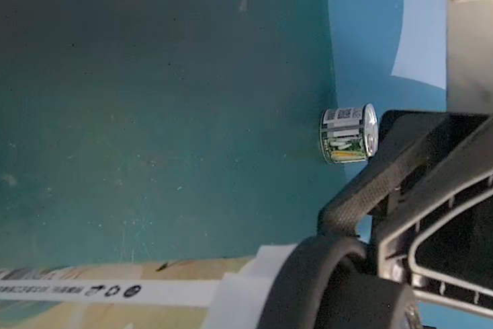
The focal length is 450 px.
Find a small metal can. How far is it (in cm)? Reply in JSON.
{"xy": [350, 126], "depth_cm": 54.5}
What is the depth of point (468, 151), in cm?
14.9
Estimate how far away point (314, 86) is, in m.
0.539
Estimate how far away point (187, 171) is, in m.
0.319
